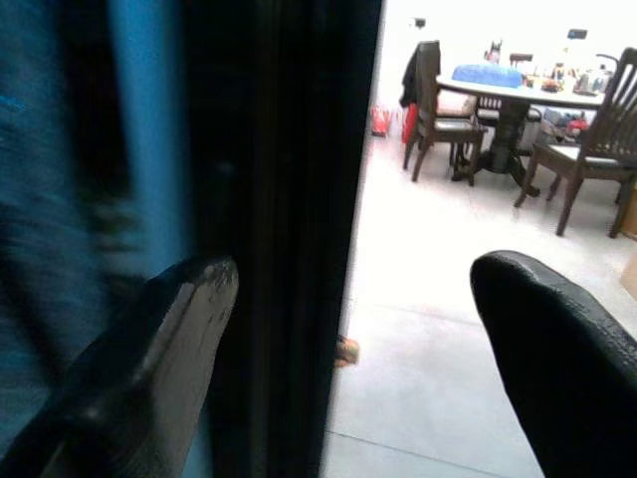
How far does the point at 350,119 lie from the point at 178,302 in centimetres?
9.4

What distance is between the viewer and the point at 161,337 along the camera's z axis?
0.062m

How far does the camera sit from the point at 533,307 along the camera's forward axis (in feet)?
0.252

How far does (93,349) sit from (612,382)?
0.078 m

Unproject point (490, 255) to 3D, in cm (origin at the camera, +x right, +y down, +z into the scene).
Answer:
(4.1, 0.4, 9.6)

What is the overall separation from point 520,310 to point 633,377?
0.97 inches

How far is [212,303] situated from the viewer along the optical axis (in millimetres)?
84

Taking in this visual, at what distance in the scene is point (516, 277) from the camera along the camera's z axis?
8.3 centimetres

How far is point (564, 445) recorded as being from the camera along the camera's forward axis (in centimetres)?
6.8

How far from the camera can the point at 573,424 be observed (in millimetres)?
66

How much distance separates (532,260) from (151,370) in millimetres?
77

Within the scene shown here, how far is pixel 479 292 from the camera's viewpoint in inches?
3.90

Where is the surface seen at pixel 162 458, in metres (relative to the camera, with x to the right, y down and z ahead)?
(-0.024, 0.035, 0.063)

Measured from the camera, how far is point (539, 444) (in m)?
0.075

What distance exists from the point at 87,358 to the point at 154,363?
10 mm

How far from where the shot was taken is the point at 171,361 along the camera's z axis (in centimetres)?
6.3

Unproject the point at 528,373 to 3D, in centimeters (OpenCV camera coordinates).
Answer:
(4.1, 2.7, 7.9)
